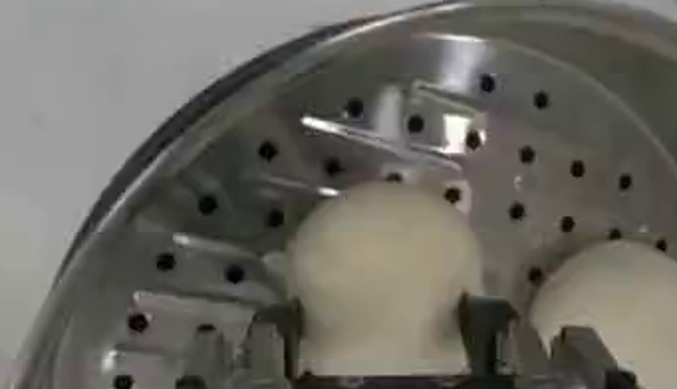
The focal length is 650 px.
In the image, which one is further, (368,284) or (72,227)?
(72,227)

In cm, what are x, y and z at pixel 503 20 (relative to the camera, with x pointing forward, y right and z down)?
(17.5, 4.5, -4.8)

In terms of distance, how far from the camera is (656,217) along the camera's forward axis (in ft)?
0.912

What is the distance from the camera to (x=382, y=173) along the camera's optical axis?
0.793 ft

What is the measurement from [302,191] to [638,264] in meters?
0.134

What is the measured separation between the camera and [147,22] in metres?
0.353

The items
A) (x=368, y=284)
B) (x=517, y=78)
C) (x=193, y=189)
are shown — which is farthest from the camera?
(x=517, y=78)

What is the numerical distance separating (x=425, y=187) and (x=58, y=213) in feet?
0.713

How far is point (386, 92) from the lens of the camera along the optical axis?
237 millimetres

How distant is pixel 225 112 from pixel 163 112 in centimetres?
21.3

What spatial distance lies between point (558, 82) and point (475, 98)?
0.122 feet

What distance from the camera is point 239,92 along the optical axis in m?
0.162

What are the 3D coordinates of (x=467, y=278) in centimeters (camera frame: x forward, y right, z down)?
(20.0, 4.0, 2.6)

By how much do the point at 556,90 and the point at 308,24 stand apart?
0.168m

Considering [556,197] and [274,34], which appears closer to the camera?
[556,197]

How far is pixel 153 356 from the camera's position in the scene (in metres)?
0.231

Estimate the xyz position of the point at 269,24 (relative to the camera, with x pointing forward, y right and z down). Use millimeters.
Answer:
(368, -40, -97)

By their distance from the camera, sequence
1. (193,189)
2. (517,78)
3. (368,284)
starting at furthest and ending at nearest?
(517,78)
(193,189)
(368,284)

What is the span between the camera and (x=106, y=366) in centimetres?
22.4

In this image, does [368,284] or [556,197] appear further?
[556,197]

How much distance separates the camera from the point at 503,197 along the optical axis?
258 millimetres

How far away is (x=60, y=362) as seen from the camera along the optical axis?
212mm

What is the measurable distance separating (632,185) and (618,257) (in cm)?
3.7
